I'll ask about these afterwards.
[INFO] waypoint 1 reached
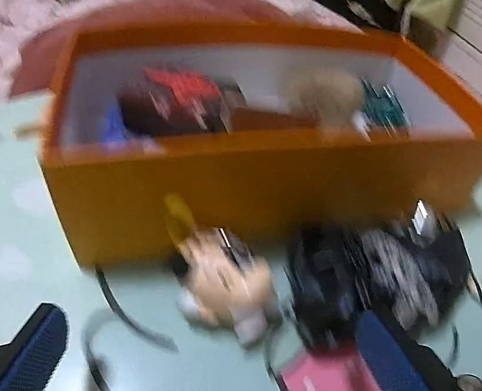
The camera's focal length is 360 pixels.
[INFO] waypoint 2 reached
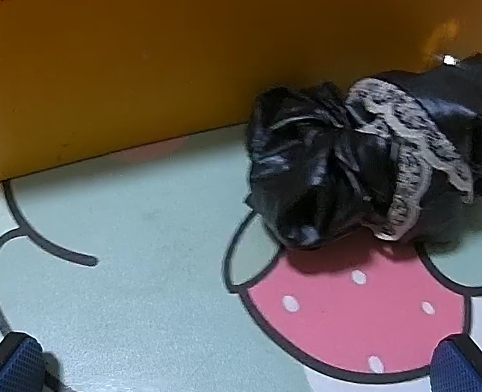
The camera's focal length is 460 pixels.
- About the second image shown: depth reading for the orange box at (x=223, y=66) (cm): 13.7
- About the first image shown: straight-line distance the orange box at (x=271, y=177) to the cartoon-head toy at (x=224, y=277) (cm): 4.0
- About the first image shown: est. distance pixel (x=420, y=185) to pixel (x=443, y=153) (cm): 2.2
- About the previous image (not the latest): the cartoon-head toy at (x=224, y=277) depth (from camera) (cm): 12.4
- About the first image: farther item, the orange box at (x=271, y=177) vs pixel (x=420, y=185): pixel (x=420, y=185)
